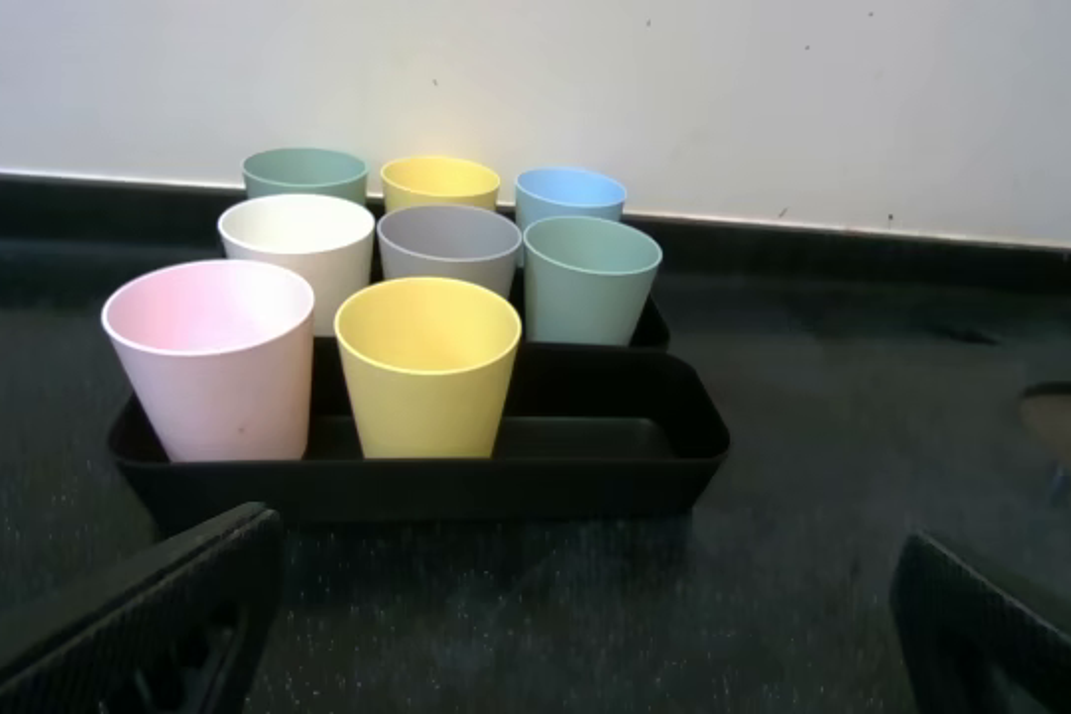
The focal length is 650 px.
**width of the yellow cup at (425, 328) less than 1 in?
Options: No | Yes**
No

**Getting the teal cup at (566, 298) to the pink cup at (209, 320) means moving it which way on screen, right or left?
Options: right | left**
left

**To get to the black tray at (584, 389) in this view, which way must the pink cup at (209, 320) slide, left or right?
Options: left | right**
right

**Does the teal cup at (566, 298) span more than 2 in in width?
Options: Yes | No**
Yes

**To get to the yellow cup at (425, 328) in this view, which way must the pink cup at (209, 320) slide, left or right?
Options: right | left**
right

